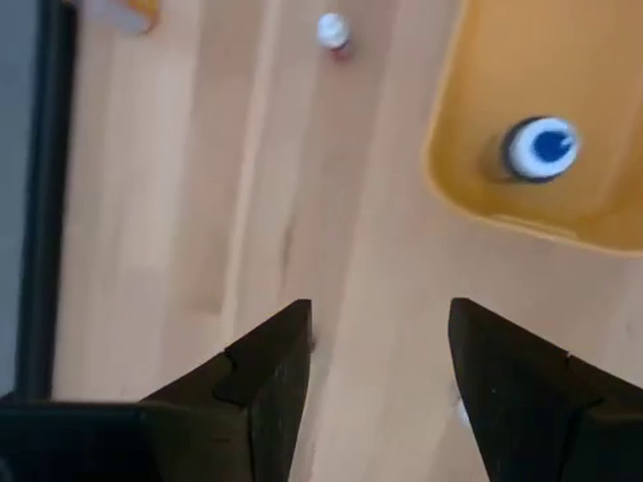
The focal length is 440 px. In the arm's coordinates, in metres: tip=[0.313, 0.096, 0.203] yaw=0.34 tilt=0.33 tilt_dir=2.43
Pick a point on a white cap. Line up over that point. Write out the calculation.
White cap: at (332, 27)
Where the gripper would land: (407, 253)
Gap right in the picture: about -0.043 m
Gap up in the picture: about 0.142 m
Picture right, in the arm's axes = (cos(yaw), sin(yaw)) = (cos(0.34), sin(0.34)) = (0.943, 0.333)
Picture up, in the arm's axes = (-sin(yaw), cos(yaw)) = (-0.333, 0.943)
Move = gap right * picture right + gap up * picture up = -0.043 * (0.943, 0.333) + 0.142 * (-0.333, 0.943) = (-0.088, 0.120) m
Target = tip + move = (0.313, 0.096) + (-0.088, 0.120) = (0.225, 0.216) m
Distance to move = sqrt((-0.088)^2 + 0.120^2) = 0.149 m
Already lined up (within 0.02 m)? 0.149 >= 0.02, so no
